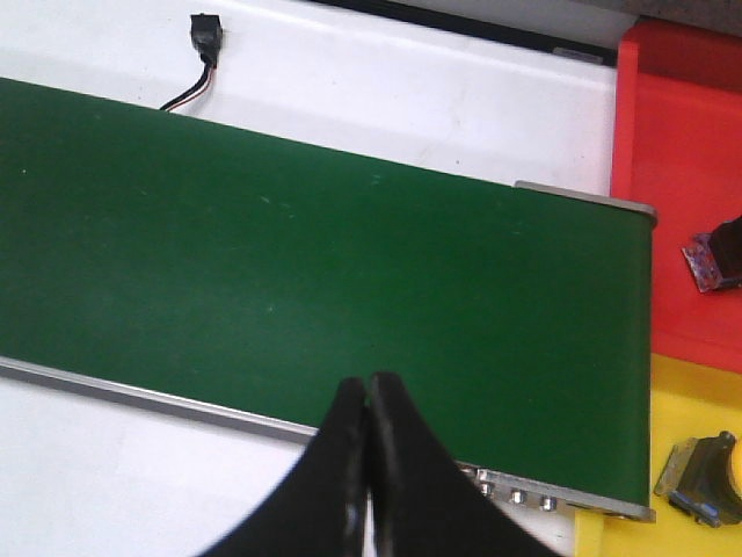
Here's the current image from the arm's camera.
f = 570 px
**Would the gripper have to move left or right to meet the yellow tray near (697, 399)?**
right

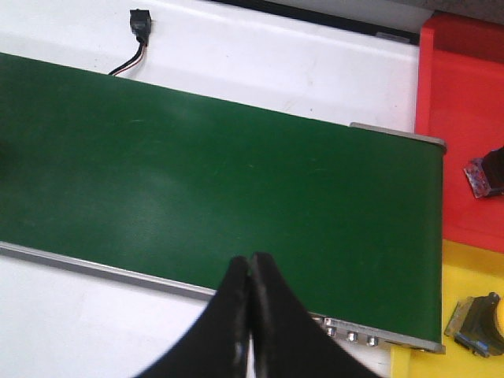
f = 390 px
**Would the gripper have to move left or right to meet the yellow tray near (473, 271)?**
right

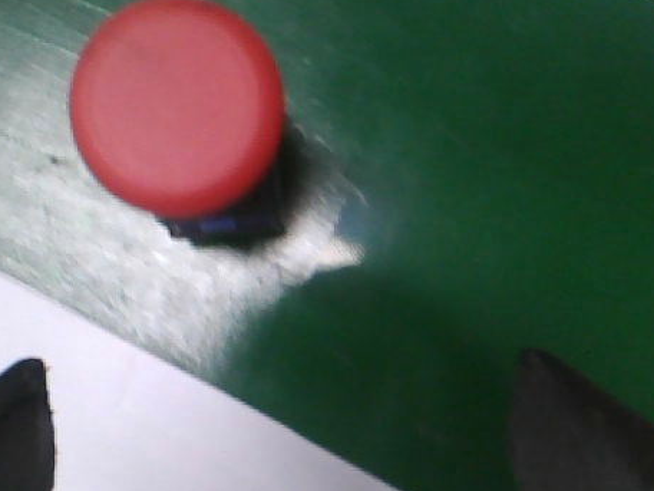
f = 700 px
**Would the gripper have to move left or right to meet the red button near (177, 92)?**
left

